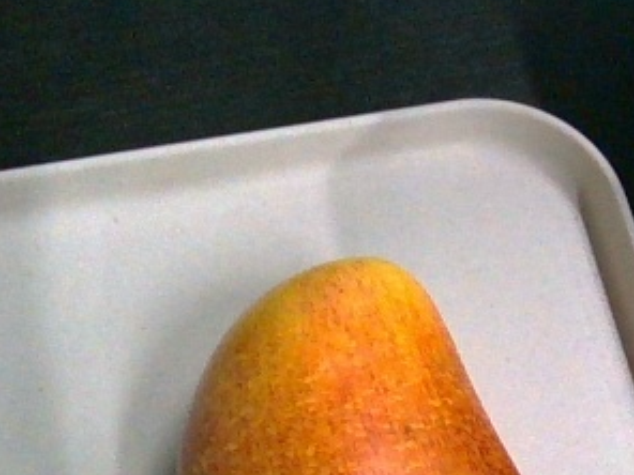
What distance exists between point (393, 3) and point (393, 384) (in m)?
0.140

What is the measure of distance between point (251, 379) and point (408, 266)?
72 millimetres

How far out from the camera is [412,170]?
218mm

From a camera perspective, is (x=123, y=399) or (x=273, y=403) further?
(x=123, y=399)

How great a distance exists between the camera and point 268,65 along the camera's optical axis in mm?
243

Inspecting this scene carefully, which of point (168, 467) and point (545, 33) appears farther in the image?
point (545, 33)

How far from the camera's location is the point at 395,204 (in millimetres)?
214

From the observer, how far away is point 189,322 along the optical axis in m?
0.206

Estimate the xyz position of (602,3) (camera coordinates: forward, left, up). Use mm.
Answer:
(241, -80, 66)

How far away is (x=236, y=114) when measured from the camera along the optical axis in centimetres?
23.6

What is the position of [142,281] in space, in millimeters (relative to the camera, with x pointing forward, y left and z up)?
(213, 40, -11)

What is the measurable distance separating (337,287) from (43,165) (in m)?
0.110

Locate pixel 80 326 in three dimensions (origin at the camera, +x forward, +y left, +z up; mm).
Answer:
(209, 53, -21)

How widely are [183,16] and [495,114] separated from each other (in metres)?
0.095

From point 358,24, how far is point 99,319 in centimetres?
10.7

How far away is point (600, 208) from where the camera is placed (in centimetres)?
20.1

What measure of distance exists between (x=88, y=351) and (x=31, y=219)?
39mm

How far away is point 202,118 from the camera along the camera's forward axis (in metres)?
0.237

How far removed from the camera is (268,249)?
0.213 metres

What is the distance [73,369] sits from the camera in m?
0.204

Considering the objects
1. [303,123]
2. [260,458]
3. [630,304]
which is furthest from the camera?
[303,123]

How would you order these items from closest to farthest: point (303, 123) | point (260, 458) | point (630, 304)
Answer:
point (260, 458) → point (630, 304) → point (303, 123)

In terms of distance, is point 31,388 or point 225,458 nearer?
point 225,458
